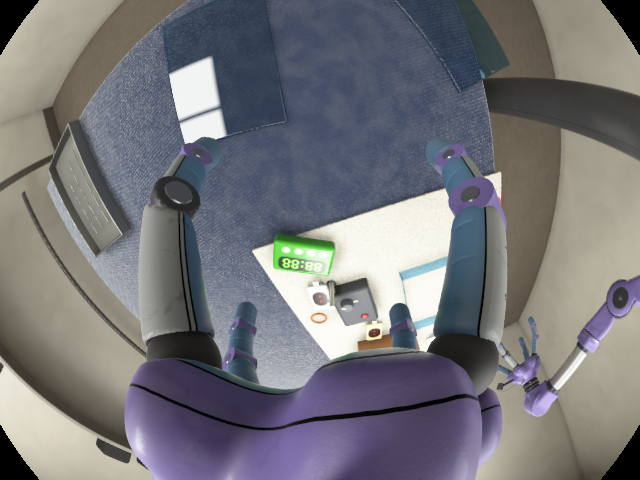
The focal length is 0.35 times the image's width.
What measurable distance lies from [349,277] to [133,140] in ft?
2.064

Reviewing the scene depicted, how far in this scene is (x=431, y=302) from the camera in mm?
601

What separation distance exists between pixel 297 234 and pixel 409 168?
274mm

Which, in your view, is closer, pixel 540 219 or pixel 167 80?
pixel 167 80

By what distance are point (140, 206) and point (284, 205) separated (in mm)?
394

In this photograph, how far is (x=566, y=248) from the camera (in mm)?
1092

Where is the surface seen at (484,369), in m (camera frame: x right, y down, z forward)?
(0.041, 0.032, 0.038)

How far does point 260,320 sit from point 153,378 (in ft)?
2.246

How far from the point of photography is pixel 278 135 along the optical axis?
14.60 inches

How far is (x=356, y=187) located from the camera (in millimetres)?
425

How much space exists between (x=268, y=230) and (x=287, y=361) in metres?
0.617

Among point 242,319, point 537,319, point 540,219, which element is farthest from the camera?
point 537,319

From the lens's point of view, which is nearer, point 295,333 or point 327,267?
point 327,267

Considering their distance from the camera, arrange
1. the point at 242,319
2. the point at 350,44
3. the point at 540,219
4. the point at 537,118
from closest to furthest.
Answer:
the point at 242,319 < the point at 350,44 < the point at 537,118 < the point at 540,219

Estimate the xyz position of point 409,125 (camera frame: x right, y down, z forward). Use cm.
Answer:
(16.7, -21.3, 35.3)

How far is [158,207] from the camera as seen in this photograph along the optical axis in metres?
0.065

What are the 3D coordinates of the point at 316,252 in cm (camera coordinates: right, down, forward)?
(-0.7, 2.6, 45.9)

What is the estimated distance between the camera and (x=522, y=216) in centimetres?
123.2

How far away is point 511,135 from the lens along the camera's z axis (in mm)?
930

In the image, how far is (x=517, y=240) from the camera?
4.437 feet

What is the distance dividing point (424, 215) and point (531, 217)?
1.702 metres

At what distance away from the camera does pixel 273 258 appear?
474mm

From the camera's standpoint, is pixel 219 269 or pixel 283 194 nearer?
pixel 283 194
